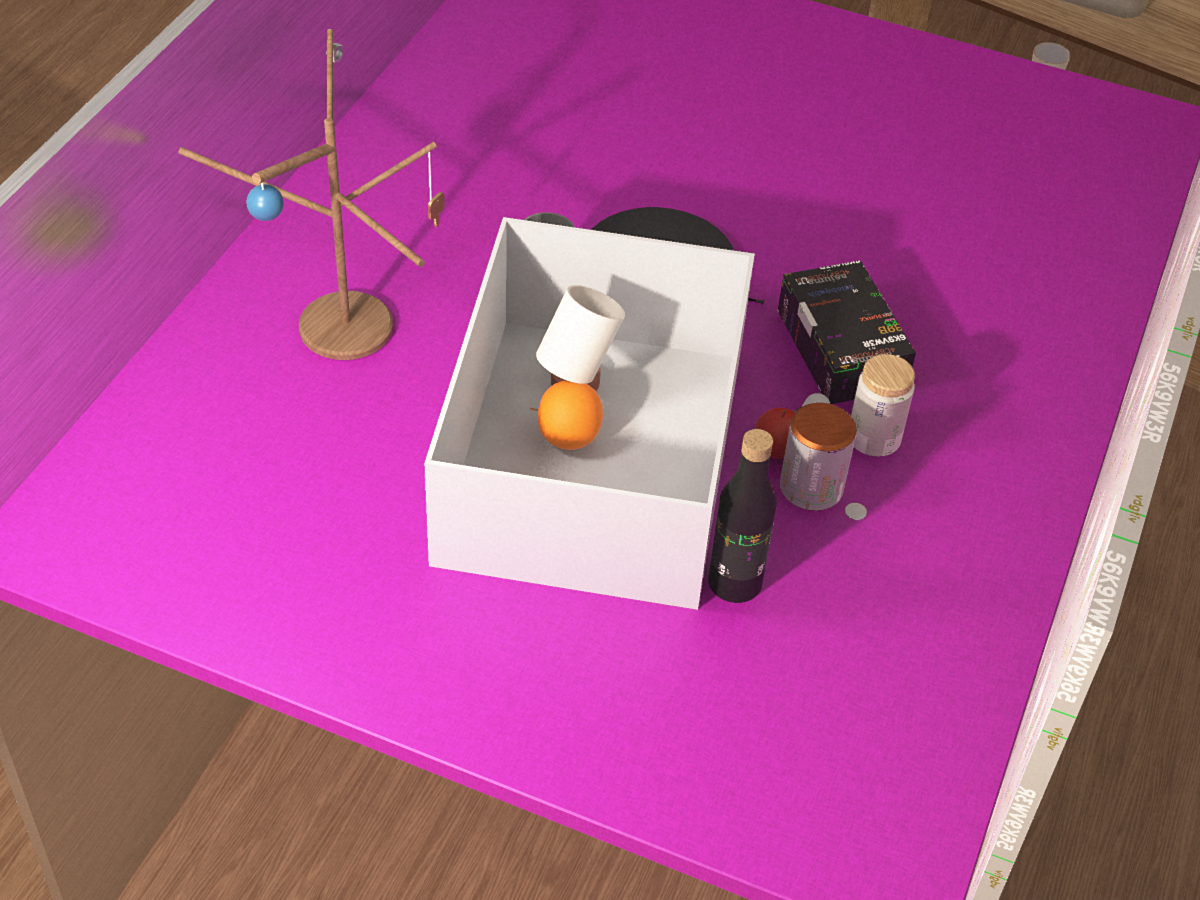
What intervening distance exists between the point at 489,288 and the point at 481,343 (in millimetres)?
64

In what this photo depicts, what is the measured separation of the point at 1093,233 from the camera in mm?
2406

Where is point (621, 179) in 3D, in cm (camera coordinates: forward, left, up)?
(243.8, -2.9, 36.9)

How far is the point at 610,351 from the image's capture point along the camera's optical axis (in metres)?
2.207

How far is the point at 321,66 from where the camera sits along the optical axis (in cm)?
239.0

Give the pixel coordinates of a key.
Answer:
[436,207]

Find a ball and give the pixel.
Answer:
(265, 202)

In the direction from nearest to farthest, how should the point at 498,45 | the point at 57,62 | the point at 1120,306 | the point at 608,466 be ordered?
the point at 608,466
the point at 1120,306
the point at 498,45
the point at 57,62

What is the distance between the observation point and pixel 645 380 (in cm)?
217.6

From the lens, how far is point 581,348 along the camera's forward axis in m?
2.035

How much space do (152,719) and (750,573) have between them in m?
1.054

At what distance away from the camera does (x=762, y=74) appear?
2616 mm

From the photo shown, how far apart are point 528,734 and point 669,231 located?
80.2cm

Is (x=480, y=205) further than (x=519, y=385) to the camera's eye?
Yes

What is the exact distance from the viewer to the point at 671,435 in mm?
2116

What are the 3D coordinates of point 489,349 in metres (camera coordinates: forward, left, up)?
(2.131, 0.132, 0.120)

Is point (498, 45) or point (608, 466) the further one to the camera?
point (498, 45)

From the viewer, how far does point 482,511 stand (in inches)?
74.28

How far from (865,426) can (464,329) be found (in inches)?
20.30
